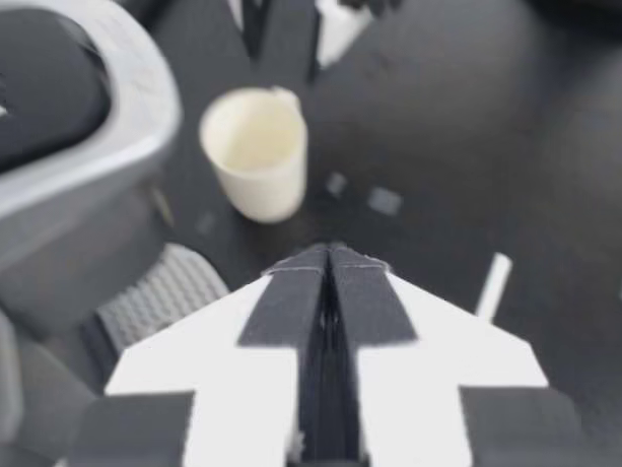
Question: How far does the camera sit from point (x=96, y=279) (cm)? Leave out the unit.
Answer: 27.9

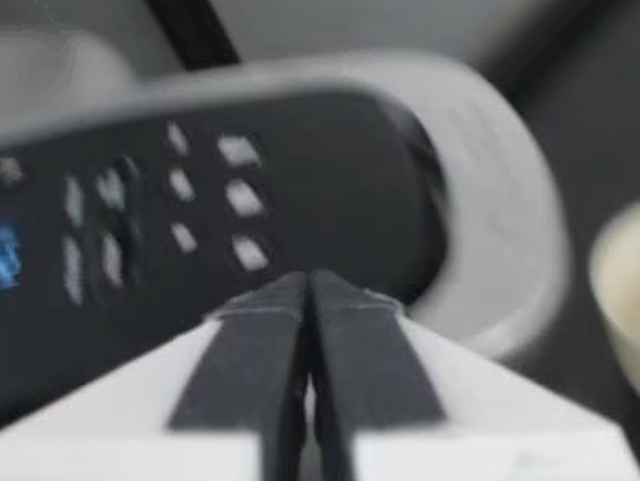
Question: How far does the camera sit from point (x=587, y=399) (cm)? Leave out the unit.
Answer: 47.5

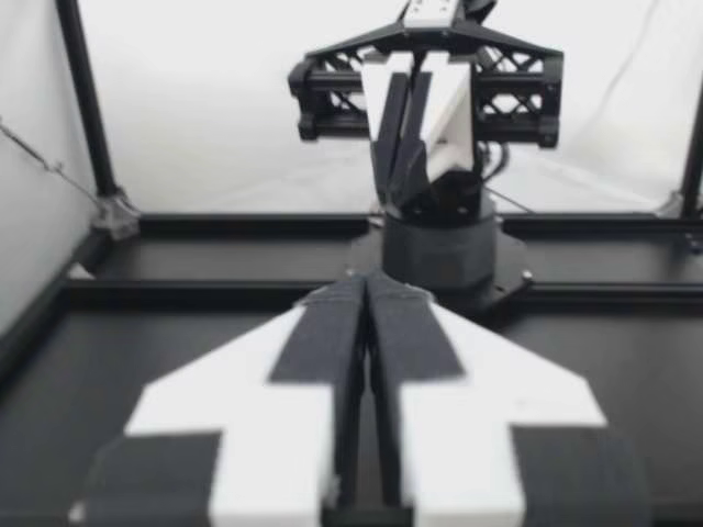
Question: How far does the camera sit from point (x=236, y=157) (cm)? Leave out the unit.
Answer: 83.6

